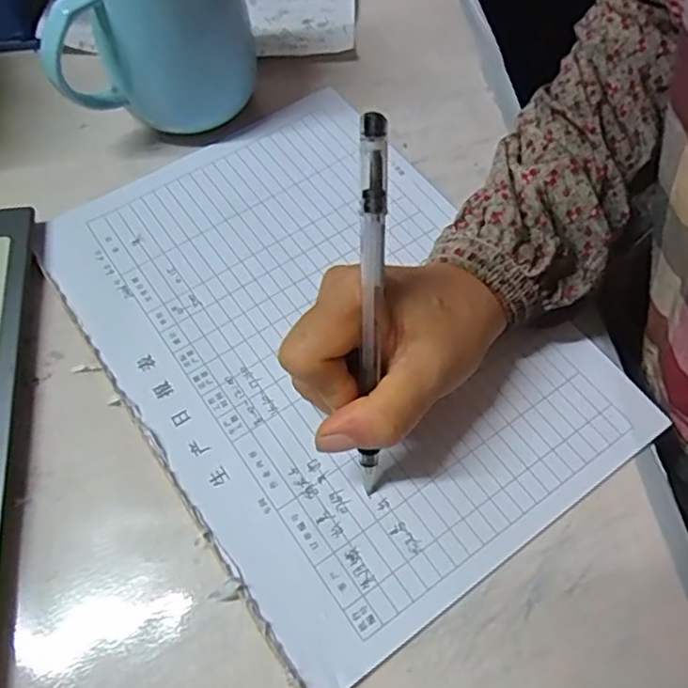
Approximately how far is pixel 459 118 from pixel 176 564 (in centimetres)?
31.1

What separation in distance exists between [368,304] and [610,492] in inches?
5.79

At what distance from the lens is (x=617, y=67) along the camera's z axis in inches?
12.04

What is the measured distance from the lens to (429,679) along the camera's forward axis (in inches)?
10.21

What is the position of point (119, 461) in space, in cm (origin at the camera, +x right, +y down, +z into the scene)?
(-10.5, 5.5, 29.9)

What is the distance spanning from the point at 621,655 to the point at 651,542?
0.167ft

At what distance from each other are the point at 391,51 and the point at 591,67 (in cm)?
17.1

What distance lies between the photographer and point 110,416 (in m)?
0.308

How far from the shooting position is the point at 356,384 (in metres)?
0.260

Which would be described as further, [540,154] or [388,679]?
[540,154]

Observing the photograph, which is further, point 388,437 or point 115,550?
point 115,550

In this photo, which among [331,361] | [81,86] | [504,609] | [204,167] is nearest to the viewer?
[331,361]

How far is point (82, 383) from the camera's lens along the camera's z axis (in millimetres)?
317

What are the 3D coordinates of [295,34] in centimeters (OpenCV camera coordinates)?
(-3.3, -21.3, 44.0)

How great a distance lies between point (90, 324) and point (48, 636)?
0.148m

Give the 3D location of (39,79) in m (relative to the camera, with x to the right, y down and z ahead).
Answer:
(-0.203, -0.177, 0.428)

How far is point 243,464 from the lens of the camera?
29.9 cm

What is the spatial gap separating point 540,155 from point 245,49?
9.27 inches

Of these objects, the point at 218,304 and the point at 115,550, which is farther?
the point at 218,304

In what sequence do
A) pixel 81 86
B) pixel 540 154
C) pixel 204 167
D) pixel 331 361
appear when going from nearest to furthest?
1. pixel 331 361
2. pixel 540 154
3. pixel 204 167
4. pixel 81 86

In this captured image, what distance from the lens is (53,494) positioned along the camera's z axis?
11.44 inches

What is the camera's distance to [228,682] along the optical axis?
0.258 metres

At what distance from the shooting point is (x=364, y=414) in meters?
0.253
